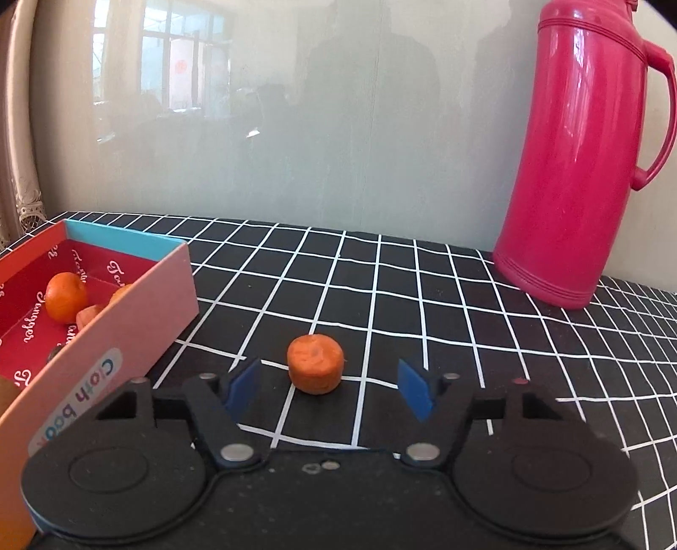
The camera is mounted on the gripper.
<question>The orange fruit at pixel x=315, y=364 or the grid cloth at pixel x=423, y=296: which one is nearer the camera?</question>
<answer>the orange fruit</answer>
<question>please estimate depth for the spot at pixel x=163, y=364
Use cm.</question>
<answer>roughly 17.3 cm</answer>
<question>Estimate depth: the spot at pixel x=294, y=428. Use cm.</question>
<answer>roughly 14.9 cm</answer>
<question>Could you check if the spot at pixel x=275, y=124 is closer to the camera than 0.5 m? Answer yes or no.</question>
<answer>yes</answer>
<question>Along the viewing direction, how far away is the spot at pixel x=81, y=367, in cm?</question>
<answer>roughly 10.8 cm</answer>
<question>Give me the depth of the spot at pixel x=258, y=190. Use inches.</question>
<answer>roughly 15.0 in</answer>
